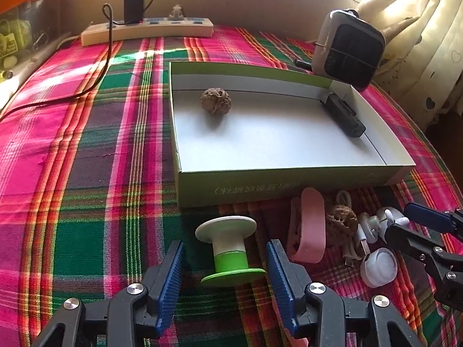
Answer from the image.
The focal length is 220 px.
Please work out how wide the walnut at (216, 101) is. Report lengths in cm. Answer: 3cm
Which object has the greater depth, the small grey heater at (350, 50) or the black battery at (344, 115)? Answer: the small grey heater
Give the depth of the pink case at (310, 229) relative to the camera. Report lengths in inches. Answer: 5in
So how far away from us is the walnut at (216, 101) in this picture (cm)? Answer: 18cm
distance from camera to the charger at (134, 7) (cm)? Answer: 28cm
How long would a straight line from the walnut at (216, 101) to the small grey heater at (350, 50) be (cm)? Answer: 26cm
